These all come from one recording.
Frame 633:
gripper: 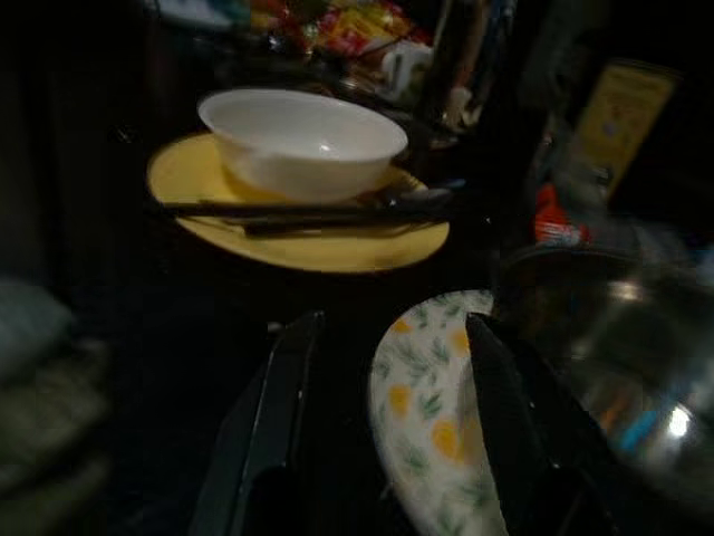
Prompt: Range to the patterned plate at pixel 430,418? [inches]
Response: 7.1 inches

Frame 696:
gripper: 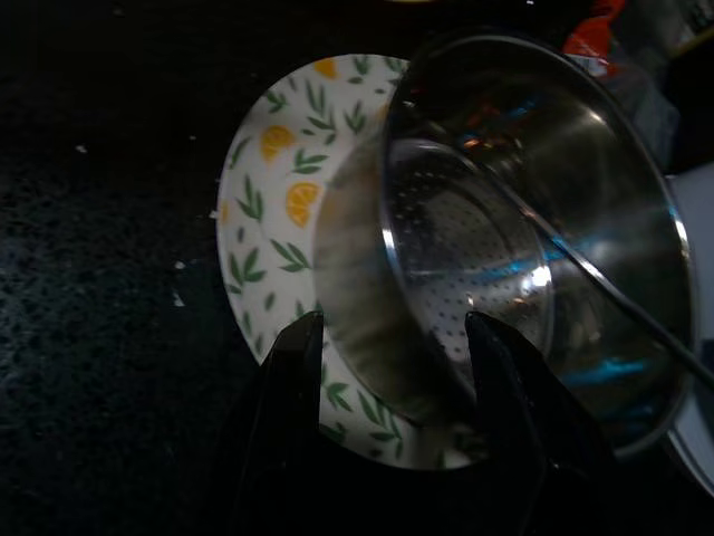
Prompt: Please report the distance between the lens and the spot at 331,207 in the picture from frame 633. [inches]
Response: 11.8 inches

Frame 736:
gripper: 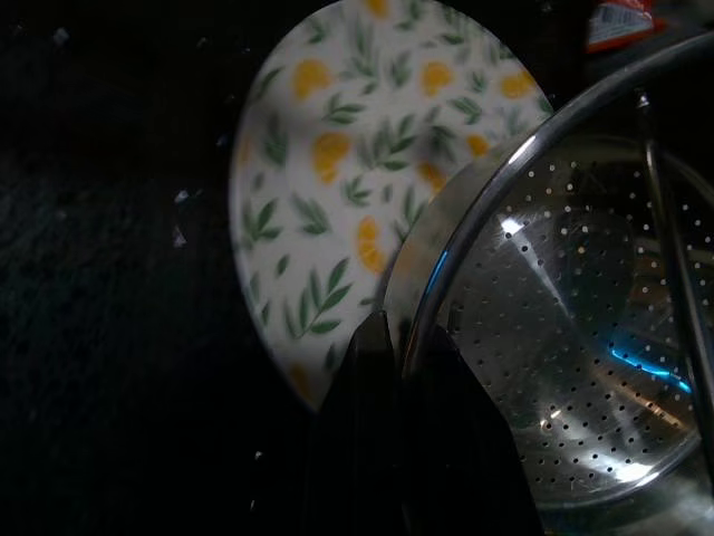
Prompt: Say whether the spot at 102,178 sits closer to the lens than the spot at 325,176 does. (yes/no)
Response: yes

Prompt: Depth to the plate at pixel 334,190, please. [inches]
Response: 6.0 inches

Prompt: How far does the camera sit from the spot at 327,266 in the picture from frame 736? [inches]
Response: 5.8 inches

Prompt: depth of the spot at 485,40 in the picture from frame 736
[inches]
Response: 7.8 inches

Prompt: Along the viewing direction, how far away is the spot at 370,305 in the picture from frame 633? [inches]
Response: 9.6 inches

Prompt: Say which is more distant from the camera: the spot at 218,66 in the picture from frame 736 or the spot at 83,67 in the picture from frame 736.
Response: the spot at 218,66 in the picture from frame 736

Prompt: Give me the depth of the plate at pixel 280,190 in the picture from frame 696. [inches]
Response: 6.7 inches

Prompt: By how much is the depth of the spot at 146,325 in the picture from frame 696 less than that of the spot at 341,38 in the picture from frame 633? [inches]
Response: 22.6 inches

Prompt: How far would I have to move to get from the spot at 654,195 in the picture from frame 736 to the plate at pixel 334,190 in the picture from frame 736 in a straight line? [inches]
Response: 3.9 inches

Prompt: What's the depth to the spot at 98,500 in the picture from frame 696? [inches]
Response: 4.7 inches

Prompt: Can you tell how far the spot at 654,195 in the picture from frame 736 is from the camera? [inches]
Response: 5.5 inches

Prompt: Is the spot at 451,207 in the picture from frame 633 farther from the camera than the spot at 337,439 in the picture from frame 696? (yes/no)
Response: yes

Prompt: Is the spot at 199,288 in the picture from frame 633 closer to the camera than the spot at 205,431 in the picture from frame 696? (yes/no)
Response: no

